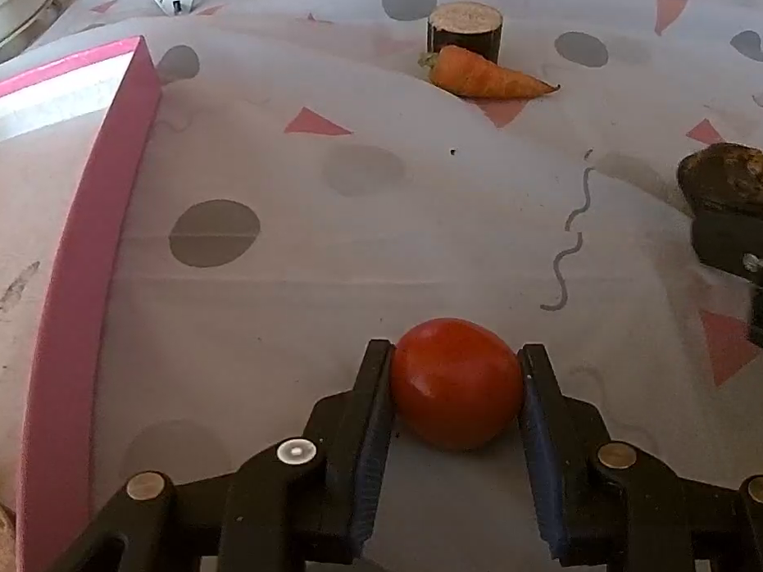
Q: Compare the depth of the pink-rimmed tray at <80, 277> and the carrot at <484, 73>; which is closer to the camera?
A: pink-rimmed tray
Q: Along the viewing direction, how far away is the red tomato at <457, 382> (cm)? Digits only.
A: 10.1
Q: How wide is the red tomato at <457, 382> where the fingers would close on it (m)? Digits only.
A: 0.028
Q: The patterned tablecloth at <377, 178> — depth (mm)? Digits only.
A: 174
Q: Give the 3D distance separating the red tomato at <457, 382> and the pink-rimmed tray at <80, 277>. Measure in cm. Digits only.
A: 10.3
